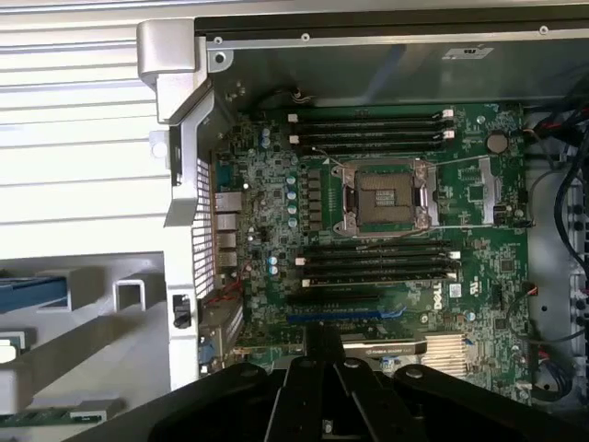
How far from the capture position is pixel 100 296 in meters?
0.37

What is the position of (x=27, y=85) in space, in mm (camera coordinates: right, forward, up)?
(-278, 373, 146)

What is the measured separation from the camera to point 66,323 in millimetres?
370

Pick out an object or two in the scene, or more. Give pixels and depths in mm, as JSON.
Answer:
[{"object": "green motherboard", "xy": [386, 230], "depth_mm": 359}]

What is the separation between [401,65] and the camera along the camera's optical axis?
255mm

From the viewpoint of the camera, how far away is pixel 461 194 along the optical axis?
36.0 centimetres

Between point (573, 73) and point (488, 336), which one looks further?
point (488, 336)

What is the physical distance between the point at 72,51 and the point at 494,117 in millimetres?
437

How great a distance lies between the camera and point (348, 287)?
1.179ft

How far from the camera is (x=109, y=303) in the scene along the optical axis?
372 millimetres

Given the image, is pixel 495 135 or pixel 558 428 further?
pixel 495 135

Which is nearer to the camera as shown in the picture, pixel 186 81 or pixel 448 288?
pixel 186 81

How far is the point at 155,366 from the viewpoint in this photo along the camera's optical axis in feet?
1.22

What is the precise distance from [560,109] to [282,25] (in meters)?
0.31

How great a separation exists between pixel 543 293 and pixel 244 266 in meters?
0.31

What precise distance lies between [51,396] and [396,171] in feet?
1.38

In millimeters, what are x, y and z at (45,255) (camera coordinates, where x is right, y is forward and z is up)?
(-259, 374, -32)

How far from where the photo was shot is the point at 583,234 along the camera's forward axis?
35.6cm
